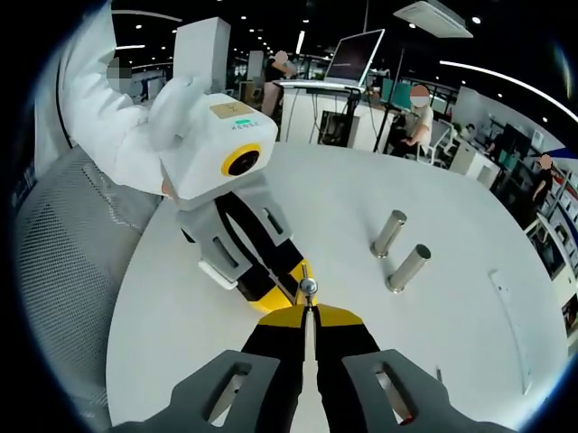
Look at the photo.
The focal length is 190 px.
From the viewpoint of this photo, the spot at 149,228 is 21.5 centimeters away.
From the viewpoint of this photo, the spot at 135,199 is 21.5 centimeters away.
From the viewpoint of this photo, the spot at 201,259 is 11.7 centimeters away.
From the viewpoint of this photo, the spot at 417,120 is 139.5 centimeters away.
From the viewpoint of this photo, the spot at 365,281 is 20.2 centimeters away.
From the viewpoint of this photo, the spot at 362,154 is 48.9 centimeters away.
